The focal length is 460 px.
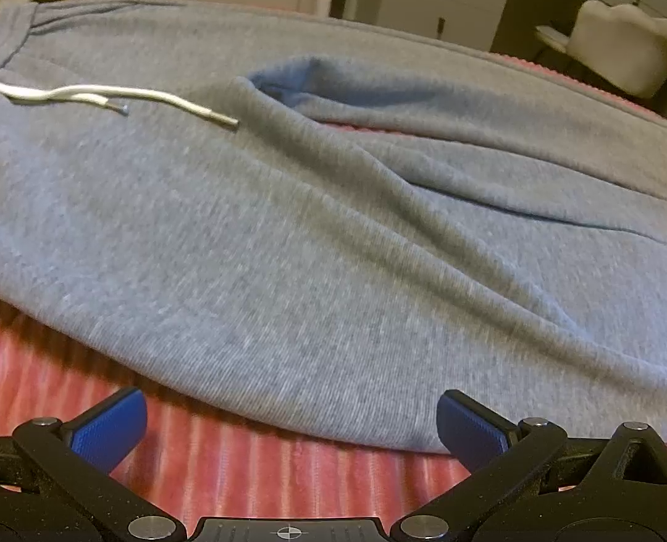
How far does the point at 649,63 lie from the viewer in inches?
44.76

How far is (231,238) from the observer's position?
9.12 inches

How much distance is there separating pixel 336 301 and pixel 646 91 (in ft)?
5.312

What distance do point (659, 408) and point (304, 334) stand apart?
210 mm

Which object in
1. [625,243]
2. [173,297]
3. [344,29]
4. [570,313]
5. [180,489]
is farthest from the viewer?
[344,29]

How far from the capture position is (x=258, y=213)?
24.8 centimetres

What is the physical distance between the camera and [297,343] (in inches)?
7.77

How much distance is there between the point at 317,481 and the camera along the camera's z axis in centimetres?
16.7

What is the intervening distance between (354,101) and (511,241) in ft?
0.653

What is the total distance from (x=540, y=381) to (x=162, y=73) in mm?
373

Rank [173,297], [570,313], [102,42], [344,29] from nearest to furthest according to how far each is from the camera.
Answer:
[173,297]
[570,313]
[102,42]
[344,29]

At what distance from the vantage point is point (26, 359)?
6.93 inches

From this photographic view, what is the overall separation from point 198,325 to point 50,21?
0.502m

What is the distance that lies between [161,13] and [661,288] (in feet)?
1.915

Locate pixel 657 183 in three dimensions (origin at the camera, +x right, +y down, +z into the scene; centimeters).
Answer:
(38.1, -10.4, 44.0)

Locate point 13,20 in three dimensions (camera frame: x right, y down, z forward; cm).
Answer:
(-39.4, -32.4, 41.9)

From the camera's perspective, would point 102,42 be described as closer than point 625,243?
No

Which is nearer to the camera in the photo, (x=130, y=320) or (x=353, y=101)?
(x=130, y=320)

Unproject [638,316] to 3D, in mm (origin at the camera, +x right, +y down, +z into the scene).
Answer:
(210, 29, 266)

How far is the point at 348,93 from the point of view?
0.404 meters

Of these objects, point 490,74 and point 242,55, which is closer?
point 242,55

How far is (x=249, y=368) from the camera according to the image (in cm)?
18.1

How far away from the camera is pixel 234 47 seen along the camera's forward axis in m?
0.418
